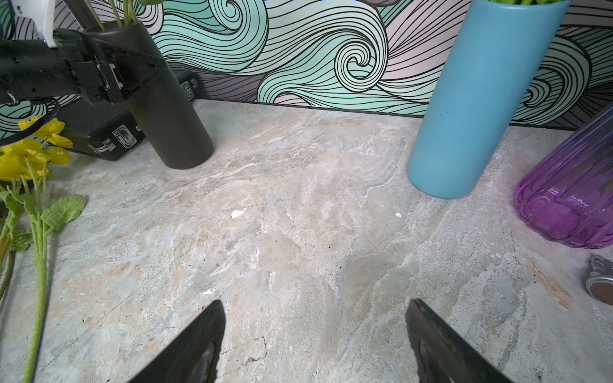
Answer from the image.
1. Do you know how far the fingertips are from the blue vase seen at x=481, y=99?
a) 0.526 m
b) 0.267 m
b
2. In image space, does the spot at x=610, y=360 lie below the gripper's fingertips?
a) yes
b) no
a
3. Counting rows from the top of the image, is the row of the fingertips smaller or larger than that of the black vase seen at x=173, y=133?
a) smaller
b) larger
b
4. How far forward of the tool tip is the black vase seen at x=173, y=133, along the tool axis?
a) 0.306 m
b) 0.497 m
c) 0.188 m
a
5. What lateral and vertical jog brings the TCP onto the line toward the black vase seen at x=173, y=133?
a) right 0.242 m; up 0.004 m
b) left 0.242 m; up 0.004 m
b
